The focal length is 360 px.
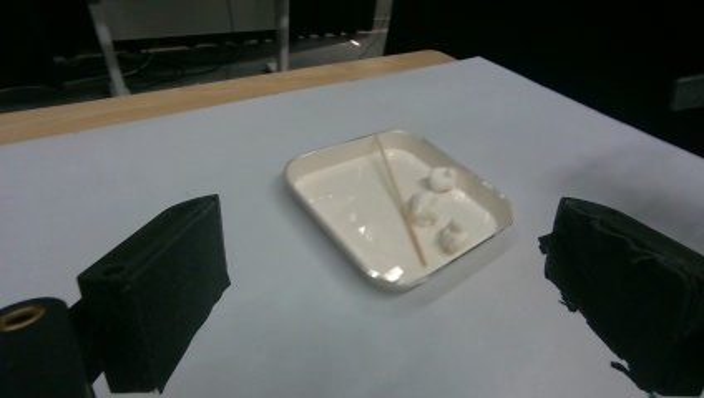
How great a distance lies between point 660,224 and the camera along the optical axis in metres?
0.335

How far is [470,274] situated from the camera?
261mm

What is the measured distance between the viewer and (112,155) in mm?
308

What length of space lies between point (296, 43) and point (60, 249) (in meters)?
2.338

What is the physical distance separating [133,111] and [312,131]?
0.665ft

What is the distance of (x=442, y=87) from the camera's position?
0.508 meters

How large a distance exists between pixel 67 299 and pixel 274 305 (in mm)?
118

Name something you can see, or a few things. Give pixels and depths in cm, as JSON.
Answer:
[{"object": "skewer", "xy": [399, 199], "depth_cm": 31.0}]

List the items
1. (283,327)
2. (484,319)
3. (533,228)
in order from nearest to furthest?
(283,327), (484,319), (533,228)

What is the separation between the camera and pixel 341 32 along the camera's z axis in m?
2.470

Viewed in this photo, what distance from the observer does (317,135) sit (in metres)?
0.372

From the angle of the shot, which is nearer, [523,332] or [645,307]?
[645,307]

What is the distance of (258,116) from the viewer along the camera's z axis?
385 mm

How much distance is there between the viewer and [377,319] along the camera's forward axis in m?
0.223

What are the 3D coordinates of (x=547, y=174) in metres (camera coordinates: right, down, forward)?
(0.203, -0.026, 0.374)

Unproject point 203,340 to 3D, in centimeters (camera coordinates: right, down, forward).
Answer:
(-8.3, 7.9, 19.9)

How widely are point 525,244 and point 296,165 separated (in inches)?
7.85

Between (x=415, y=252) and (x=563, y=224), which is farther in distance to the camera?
(x=415, y=252)
